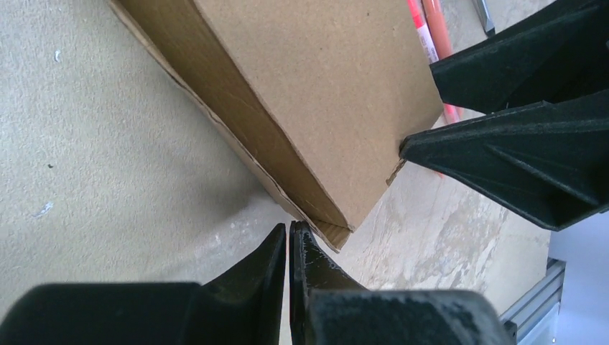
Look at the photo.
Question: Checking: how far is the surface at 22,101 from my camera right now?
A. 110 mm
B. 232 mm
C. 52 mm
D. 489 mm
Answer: A

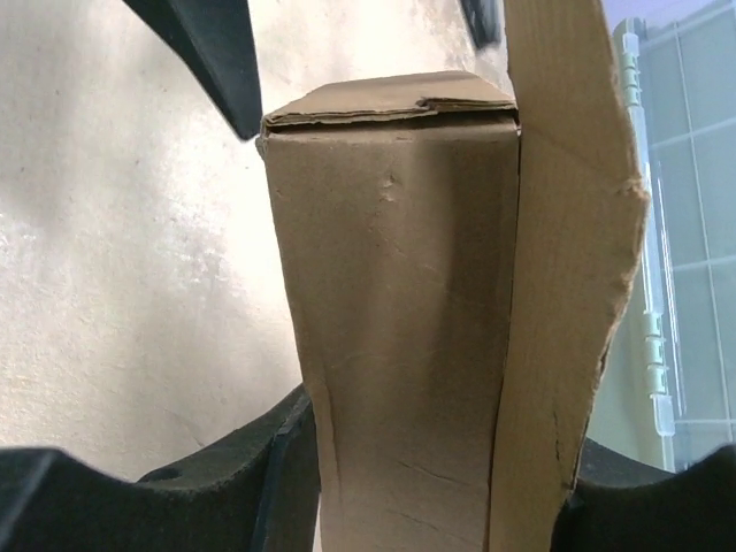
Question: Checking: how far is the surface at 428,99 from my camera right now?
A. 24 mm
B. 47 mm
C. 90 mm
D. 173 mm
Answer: C

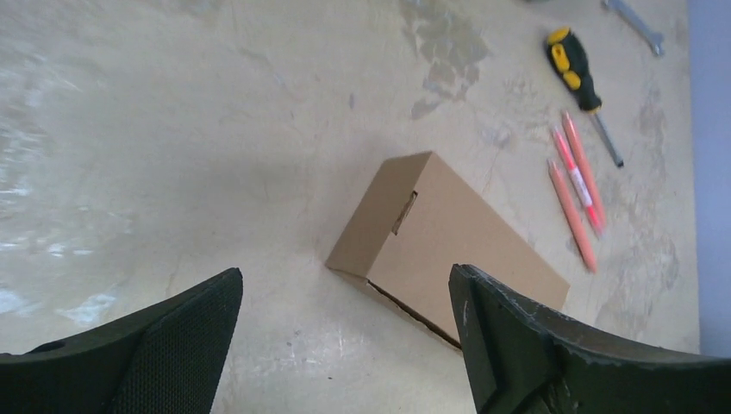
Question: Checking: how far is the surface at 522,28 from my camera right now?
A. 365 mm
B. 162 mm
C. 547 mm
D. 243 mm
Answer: A

